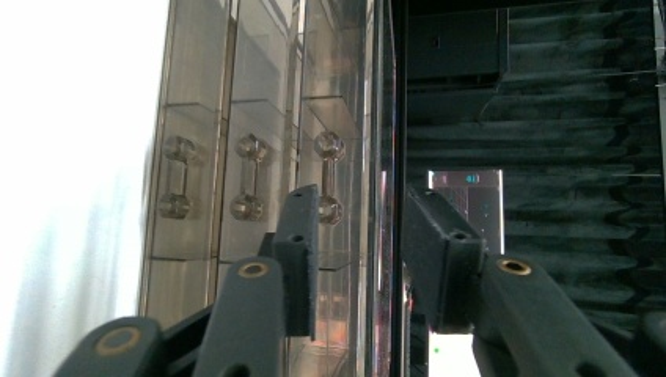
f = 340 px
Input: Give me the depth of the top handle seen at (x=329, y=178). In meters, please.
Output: 0.126
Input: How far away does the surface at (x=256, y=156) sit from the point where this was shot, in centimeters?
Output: 14.2
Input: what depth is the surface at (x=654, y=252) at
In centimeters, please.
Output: 177.3
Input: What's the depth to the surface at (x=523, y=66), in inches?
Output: 77.4
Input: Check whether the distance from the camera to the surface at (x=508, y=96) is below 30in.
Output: No.
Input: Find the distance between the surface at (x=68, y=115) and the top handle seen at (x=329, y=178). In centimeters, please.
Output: 9.5
